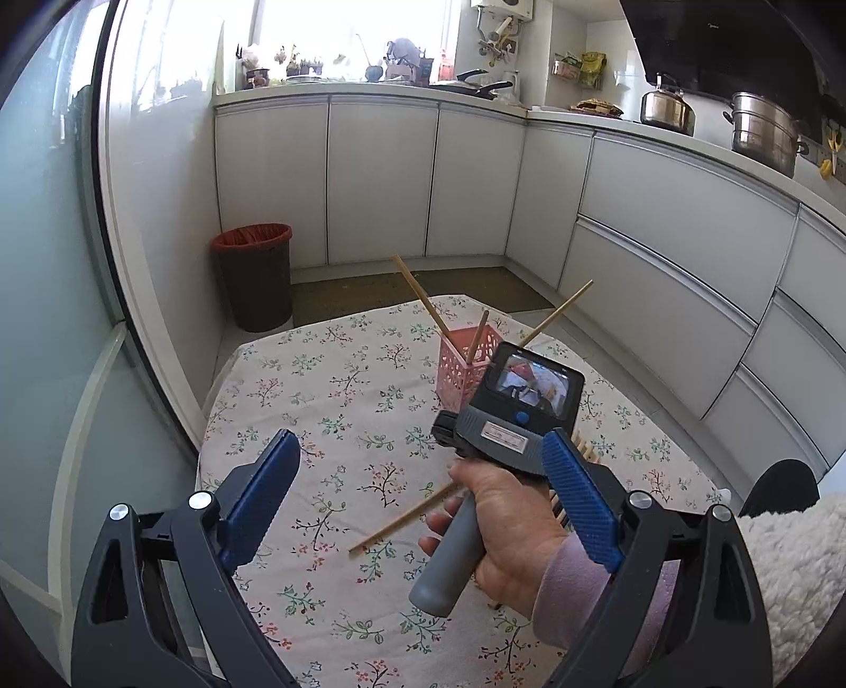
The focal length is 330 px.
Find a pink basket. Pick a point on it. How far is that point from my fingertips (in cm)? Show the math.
Where the fingertips would meet: at (422, 431), depth ≈ 13.1 cm
Pink basket: at (459, 378), depth ≈ 36.8 cm
Forward = object depth − fingertip depth = 36.8 − 13.1 = 23.7 cm
Right of the fingertips ≈ 4.2 cm
Down from the fingertips ≈ 0.2 cm
Distance = √(forward² + right² + down²) = √(23.7² + 4.2² + 0.2²) = 24.1 cm
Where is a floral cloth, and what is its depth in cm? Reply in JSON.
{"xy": [350, 383], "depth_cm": 44.9}
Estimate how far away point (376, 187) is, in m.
1.089
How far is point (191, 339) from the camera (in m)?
0.643
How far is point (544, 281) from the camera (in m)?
1.252
